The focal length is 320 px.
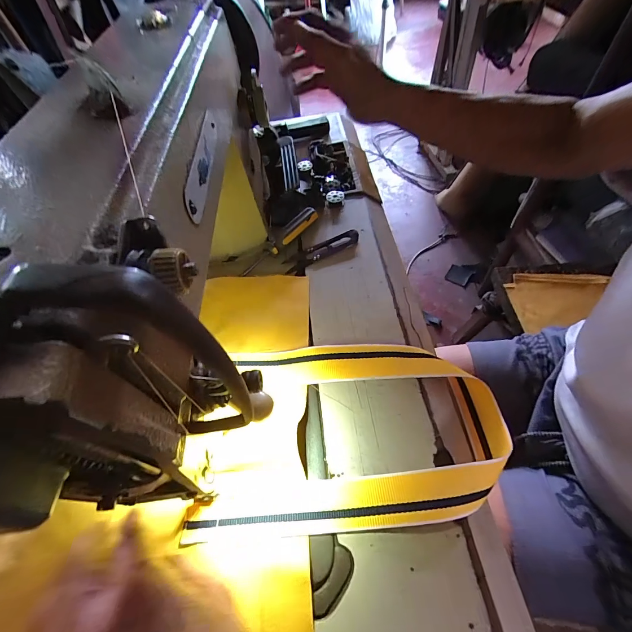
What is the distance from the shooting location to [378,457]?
25.7 cm

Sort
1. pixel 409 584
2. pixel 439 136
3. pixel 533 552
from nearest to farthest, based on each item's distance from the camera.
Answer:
pixel 409 584 < pixel 533 552 < pixel 439 136

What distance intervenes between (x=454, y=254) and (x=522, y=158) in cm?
107.6

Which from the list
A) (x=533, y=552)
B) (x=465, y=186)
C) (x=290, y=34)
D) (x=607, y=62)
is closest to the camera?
(x=533, y=552)

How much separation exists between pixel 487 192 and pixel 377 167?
669 millimetres

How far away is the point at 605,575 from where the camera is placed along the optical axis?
29.3 centimetres

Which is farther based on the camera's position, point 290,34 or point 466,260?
point 466,260

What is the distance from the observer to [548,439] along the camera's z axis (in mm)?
386

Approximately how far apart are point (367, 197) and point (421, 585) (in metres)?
0.427

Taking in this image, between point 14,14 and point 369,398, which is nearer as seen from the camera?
point 369,398

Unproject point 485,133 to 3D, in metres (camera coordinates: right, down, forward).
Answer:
(0.208, -0.224, 0.388)

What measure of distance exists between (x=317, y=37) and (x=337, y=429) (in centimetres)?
42.9

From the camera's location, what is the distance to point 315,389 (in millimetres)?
290

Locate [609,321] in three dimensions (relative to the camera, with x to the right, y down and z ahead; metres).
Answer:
(0.257, 0.005, 0.277)

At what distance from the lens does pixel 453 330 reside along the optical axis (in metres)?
1.154

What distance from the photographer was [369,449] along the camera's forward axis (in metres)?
0.260

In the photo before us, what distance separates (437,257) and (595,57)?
738mm

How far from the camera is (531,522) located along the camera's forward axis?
32.3 cm

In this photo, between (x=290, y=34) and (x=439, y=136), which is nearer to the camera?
(x=290, y=34)

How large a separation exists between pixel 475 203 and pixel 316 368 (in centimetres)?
152.1

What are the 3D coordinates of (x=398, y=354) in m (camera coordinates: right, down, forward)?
(0.078, 0.036, 0.299)

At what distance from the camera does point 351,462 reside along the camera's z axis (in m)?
0.254

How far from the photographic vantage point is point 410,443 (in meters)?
0.264
